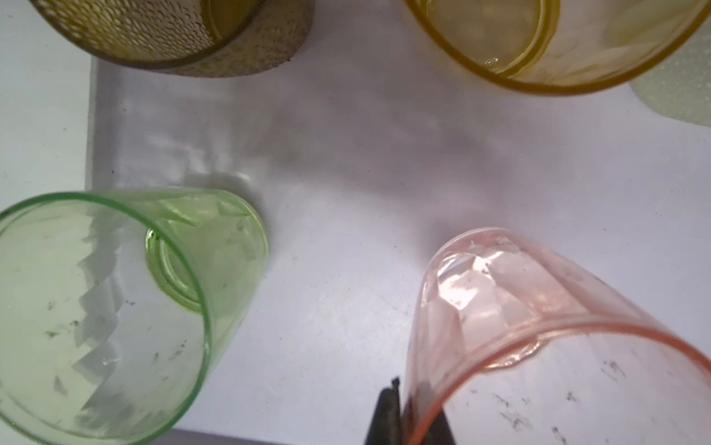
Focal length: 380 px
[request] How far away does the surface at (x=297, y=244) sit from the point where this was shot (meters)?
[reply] 0.193 meters
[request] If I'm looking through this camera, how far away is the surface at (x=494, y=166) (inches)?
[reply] 6.8 inches
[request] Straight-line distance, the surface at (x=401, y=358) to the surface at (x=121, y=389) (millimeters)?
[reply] 114 millimeters
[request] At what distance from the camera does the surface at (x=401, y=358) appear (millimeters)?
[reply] 198 millimeters
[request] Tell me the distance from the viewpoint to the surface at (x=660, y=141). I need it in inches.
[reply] 6.3 inches
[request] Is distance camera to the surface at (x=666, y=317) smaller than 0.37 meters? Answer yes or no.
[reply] yes
